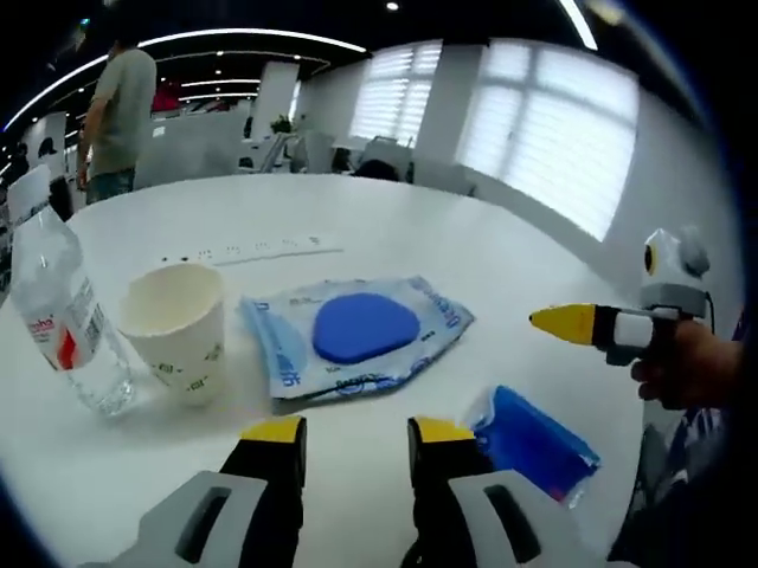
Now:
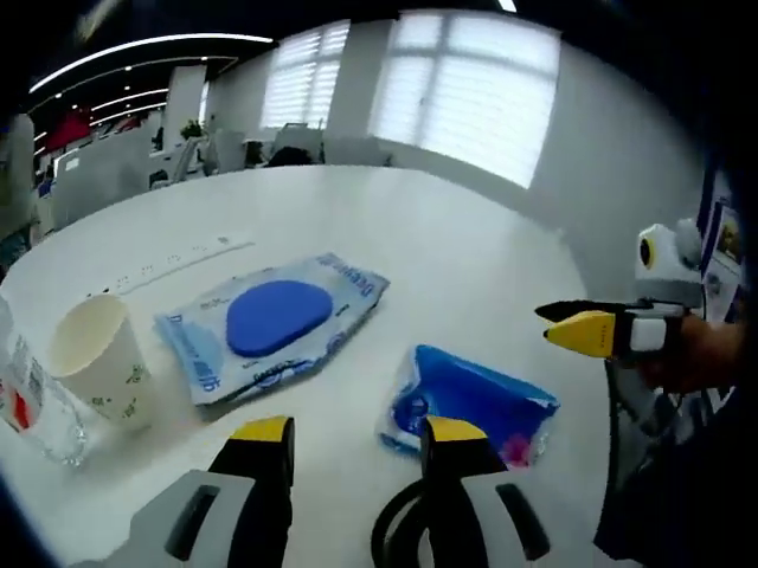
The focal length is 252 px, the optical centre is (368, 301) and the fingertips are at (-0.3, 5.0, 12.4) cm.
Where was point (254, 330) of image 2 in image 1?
[341, 337]
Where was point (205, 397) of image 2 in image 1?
[283, 391]
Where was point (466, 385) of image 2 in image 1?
[530, 431]
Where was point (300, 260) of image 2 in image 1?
[392, 279]
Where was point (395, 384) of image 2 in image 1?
[467, 418]
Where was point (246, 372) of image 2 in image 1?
[330, 376]
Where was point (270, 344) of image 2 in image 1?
[356, 354]
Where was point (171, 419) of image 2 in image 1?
[236, 403]
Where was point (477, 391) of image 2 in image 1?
[538, 439]
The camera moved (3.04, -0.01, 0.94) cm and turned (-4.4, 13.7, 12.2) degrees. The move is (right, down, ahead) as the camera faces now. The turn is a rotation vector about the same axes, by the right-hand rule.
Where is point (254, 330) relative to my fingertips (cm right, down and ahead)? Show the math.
Match in image 1: (341, 337)
Lens distortion: too large to triangulate
Depth by eye ≈ 19.9 cm
Right of the camera ≈ -9.8 cm
Down from the camera ≈ 2.5 cm
Offset = (right, down, depth) − fingertips = (-9.8, 2.5, 19.9) − (-0.3, 5.0, 12.4) = (-9.5, -2.5, 7.5) cm
Between the fingers? no
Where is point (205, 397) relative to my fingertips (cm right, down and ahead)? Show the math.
Match in image 1: (283, 391)
Lens distortion: too large to triangulate
Depth by eye ≈ 14.1 cm
Right of the camera ≈ -11.6 cm
Down from the camera ≈ 6.8 cm
Offset = (right, down, depth) − fingertips = (-11.6, 6.8, 14.1) − (-0.3, 5.0, 12.4) = (-11.3, 1.8, 1.7) cm
Between the fingers? no
